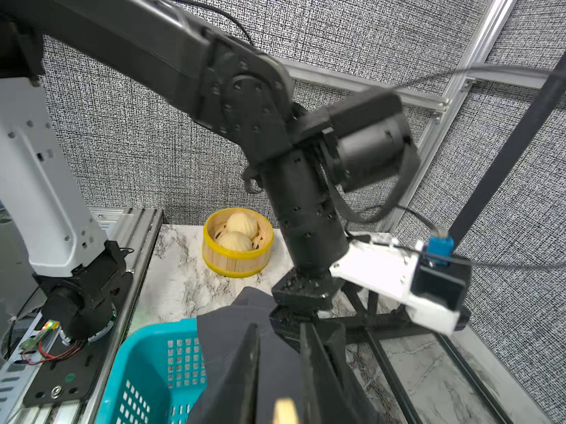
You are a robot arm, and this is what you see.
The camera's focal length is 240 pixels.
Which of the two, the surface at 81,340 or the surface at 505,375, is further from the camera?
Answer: the surface at 505,375
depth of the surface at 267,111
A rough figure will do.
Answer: 0.17 meters
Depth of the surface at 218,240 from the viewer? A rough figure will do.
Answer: 0.55 meters
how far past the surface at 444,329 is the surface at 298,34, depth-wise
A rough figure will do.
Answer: 0.34 meters
